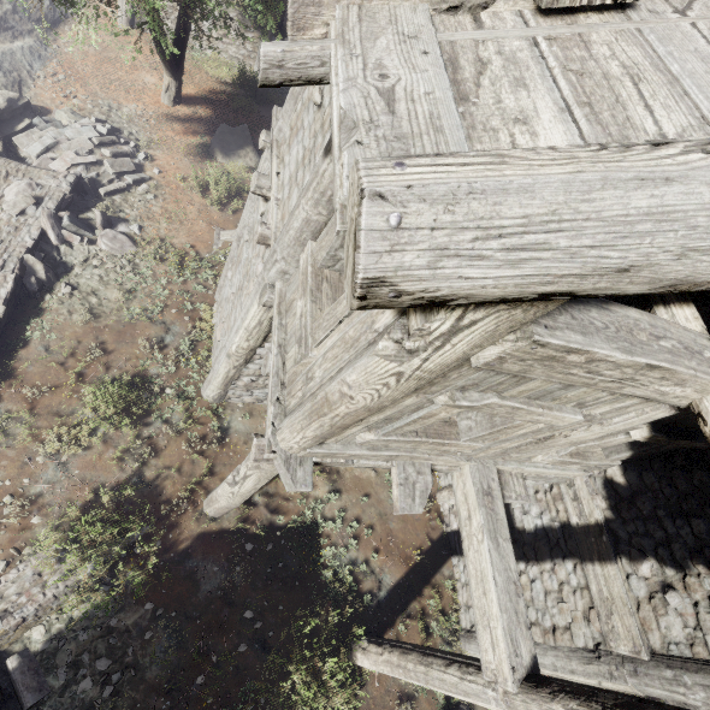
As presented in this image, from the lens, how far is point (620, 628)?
5.02 metres

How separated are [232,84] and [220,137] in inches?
177

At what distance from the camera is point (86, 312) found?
8.62 m

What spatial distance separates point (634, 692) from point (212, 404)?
26.5 ft

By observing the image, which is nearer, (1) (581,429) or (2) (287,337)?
(1) (581,429)

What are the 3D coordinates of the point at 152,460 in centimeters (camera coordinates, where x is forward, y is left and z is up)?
(740, 390, -203)

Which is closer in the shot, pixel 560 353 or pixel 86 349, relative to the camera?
pixel 560 353

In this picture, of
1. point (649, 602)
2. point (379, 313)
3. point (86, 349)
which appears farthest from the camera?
point (86, 349)

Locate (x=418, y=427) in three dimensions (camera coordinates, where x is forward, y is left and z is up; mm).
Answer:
(3453, -568, -654)

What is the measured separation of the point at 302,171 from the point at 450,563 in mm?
7814

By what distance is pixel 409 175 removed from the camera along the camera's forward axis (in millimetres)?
1306

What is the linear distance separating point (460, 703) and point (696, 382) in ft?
24.0

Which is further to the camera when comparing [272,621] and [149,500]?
[149,500]

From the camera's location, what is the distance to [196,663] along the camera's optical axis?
6.07 metres

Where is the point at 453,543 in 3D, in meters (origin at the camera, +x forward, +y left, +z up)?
(8.07, -2.06, -3.96)

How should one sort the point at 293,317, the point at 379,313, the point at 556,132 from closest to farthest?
the point at 556,132
the point at 379,313
the point at 293,317

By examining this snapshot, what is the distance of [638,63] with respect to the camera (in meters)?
2.13

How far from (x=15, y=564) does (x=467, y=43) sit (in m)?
8.89

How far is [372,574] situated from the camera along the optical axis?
7450 mm

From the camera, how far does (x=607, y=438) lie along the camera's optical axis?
4133 millimetres

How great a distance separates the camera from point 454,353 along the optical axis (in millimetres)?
2070

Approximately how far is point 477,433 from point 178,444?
6.20 metres

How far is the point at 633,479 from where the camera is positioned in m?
5.23
